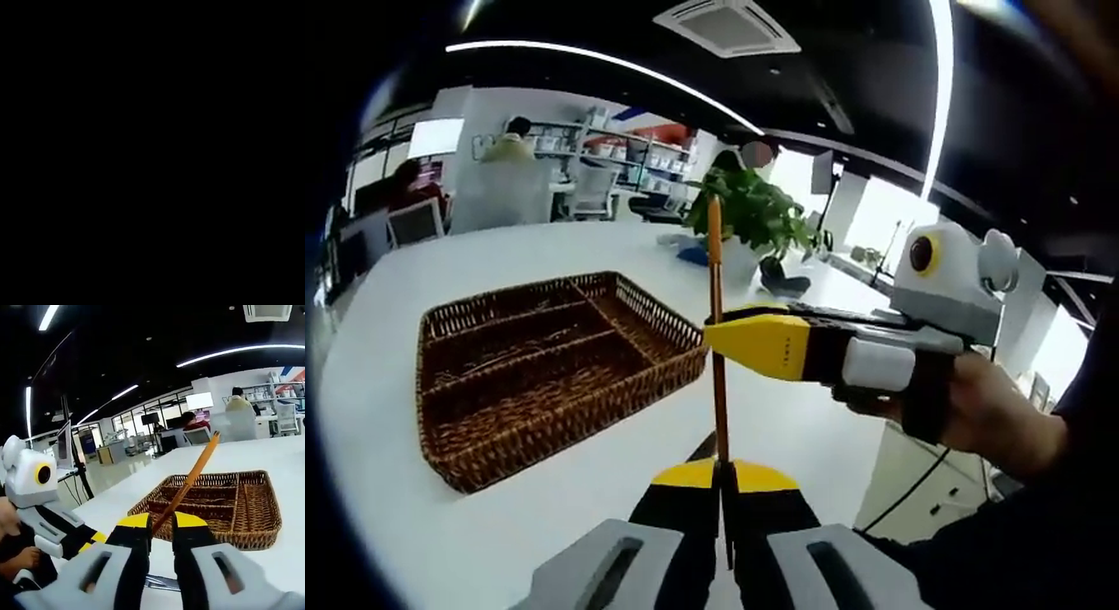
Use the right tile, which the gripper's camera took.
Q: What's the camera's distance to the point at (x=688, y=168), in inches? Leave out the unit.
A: 182.0
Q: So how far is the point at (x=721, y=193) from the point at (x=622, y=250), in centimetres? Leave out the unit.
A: 32.1
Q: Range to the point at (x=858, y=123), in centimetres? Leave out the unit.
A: 273.3
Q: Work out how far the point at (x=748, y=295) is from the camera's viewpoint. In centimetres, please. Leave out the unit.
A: 67.4
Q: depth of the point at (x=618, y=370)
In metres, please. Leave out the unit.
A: 0.298
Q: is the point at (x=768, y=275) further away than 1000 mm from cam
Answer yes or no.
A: no
